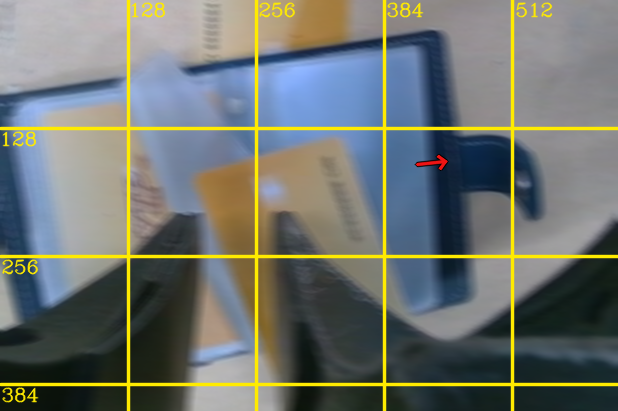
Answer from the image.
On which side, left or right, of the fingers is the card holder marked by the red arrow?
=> right
